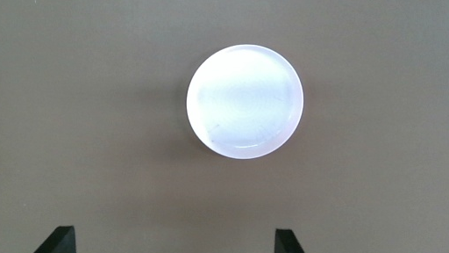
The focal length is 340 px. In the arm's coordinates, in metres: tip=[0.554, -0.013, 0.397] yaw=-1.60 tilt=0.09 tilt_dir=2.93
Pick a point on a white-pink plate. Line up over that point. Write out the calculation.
White-pink plate: at (243, 102)
Where the gripper would land: (195, 100)
Offset right in the picture ≈ 0.078 m
Offset up in the picture ≈ -0.005 m
Picture right, in the arm's axes = (cos(yaw), sin(yaw)) = (cos(-1.60), sin(-1.60)) = (-0.029, -1.000)
Picture up, in the arm's axes = (-sin(yaw), cos(yaw)) = (1.000, -0.029)
Move = offset right × picture right + offset up × picture up = 0.078 × (-0.029, -1.000) + (-0.005) × (1.000, -0.029) = (-0.007, -0.078) m
Target = tip + move = (0.554, -0.013) + (-0.007, -0.078) = (0.547, -0.091) m
Length of the move = √((-0.007)² + (-0.078)²) = 0.078 m
Already lined up (within 0.02 m)? 0.078 ≥ 0.02, so no
